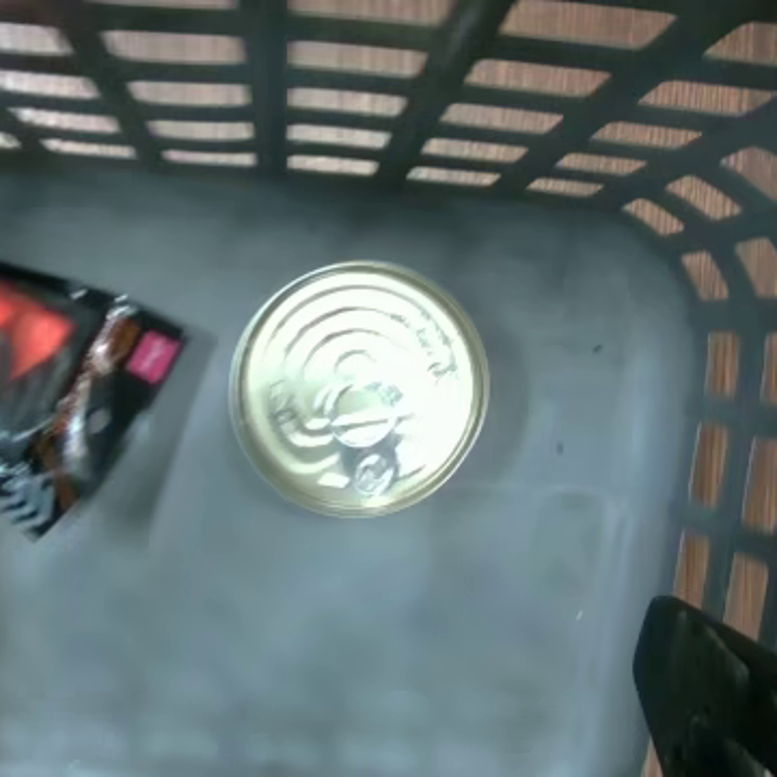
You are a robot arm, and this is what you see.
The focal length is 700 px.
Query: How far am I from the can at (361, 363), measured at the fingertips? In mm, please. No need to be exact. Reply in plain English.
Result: The distance from the fingertips to the can at (361, 363) is 123 mm.
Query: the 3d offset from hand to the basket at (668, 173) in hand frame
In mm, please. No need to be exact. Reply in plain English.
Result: The move that takes the tool tip to the basket at (668, 173), in its own frame, is 100 mm right, 43 mm up and 118 mm forward.
